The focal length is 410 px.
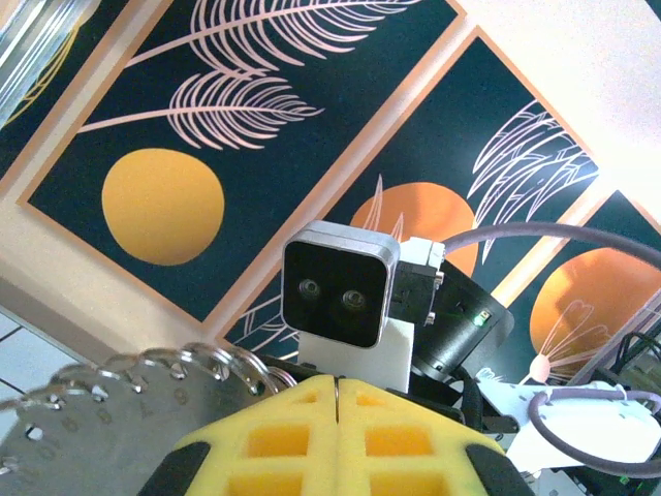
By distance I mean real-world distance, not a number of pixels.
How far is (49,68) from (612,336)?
1.013 m

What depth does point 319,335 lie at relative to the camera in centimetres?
16.3

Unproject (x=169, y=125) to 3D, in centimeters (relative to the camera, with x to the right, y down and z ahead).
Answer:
(-22.8, -18.0, 58.5)

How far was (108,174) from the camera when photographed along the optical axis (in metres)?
0.592

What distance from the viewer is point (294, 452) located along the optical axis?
2.84 inches

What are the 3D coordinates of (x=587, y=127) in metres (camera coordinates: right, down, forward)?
(0.414, -0.196, 0.647)

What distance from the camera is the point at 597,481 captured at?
38.2 cm

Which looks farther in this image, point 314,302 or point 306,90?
point 306,90

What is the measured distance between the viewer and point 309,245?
0.490 feet

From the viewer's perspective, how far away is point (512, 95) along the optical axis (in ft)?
2.044

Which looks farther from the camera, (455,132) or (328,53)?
(455,132)

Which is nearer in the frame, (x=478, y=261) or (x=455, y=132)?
(x=455, y=132)

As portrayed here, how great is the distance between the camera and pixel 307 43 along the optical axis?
0.577 metres

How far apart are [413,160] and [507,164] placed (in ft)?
0.508

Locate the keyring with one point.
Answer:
(217, 362)

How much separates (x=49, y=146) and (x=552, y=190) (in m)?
0.771

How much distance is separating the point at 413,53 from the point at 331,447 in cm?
63.2

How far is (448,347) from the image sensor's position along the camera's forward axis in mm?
240
